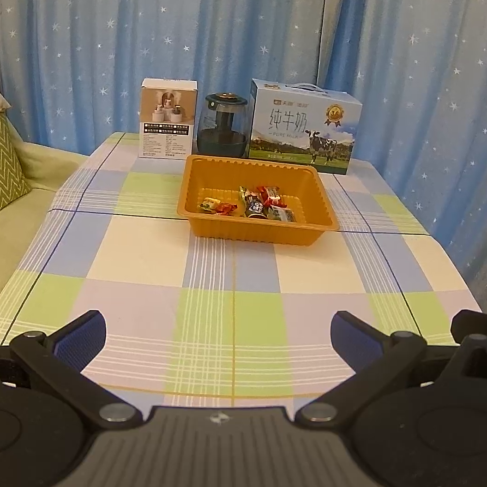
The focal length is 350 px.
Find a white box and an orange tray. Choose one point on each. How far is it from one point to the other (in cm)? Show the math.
White box: at (167, 101), depth ≈ 77.3 cm
Orange tray: at (208, 176), depth ≈ 71.8 cm
Gap in the image plane ≈ 21.7 cm
Depth gap = 77.3 − 71.8 = 5.5 cm
Total distance = √(gap in the image plane² + depth gap²) = √(21.7² + 5.5²) = 22.4 cm
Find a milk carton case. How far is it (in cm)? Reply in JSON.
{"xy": [305, 123], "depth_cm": 80.9}
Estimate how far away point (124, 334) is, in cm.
42.0
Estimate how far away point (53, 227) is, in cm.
58.1
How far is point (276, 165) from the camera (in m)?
0.708
